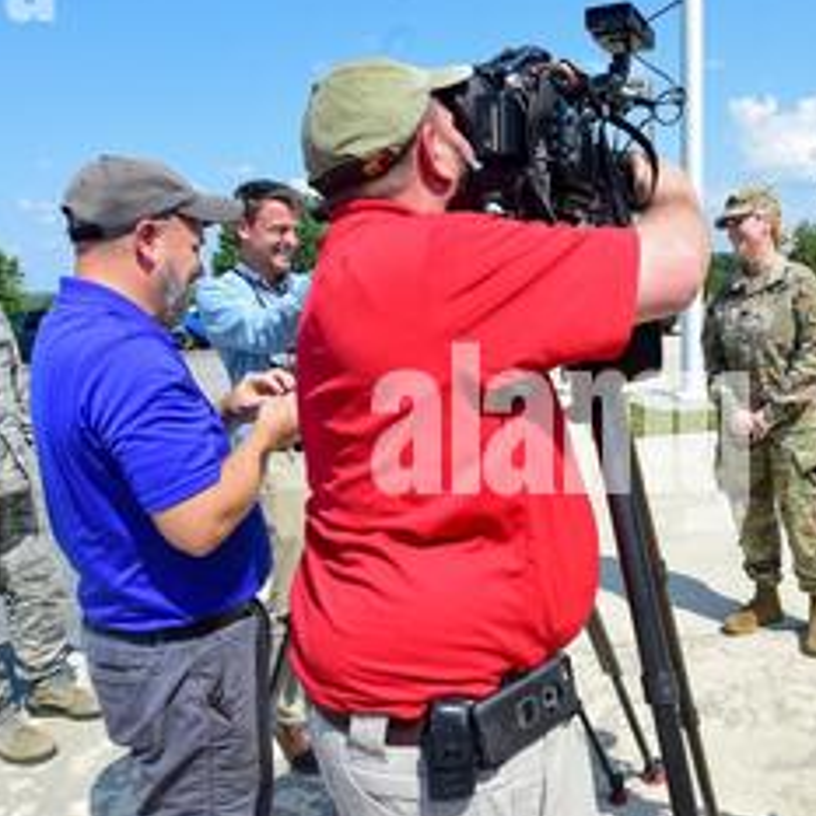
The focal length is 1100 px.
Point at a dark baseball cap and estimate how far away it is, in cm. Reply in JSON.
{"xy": [134, 197], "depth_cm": 175.6}
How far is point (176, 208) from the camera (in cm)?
180.3
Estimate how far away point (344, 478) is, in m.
1.352
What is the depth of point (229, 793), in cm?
185.4
